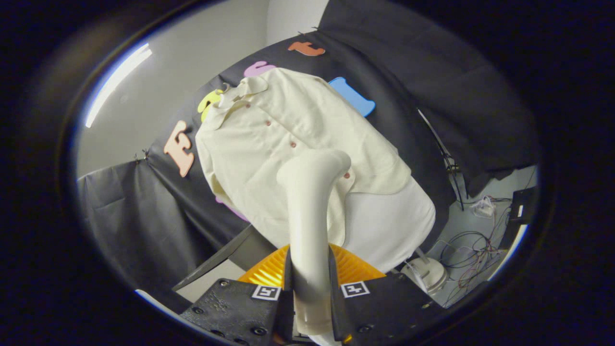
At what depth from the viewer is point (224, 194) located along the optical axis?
14.95 inches

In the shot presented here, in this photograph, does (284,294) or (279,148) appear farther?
(279,148)

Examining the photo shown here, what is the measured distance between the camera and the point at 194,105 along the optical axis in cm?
70.0

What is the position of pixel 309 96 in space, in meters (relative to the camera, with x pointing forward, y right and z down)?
(0.377, -0.007, -0.261)

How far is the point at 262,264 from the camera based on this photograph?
0.098m

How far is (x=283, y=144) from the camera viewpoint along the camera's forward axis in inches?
14.32

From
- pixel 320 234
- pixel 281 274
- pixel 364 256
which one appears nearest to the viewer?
pixel 281 274

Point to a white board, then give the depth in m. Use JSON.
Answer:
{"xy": [389, 226], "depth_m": 0.324}

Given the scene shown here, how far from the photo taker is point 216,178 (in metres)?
0.368

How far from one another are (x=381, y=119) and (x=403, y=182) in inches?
20.65

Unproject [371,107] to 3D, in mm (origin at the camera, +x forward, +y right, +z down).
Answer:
(687, 307, -422)

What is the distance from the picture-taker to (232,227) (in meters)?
0.745

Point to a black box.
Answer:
(521,203)

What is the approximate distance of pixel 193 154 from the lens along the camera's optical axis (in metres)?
0.696

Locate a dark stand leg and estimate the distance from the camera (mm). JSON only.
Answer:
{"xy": [216, 259], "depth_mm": 211}

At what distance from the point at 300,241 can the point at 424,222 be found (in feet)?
1.212

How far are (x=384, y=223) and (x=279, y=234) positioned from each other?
0.812 feet

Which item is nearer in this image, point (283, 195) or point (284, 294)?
point (284, 294)

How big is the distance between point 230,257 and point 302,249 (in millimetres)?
206

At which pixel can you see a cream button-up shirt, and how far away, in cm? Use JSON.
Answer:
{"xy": [288, 130], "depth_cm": 36.6}

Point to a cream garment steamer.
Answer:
[310, 202]

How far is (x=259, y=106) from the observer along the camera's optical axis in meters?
0.374
